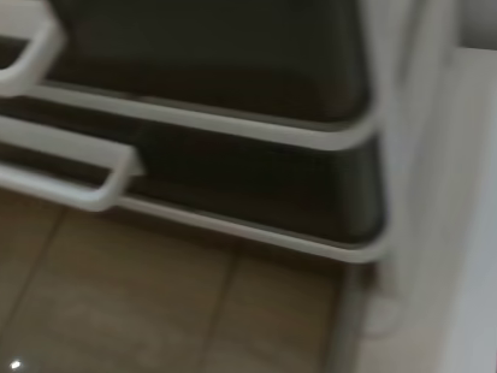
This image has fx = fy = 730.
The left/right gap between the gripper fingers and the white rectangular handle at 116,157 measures 3.7 cm to the left.
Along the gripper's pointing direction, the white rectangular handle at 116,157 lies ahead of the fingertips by 25.0 cm.
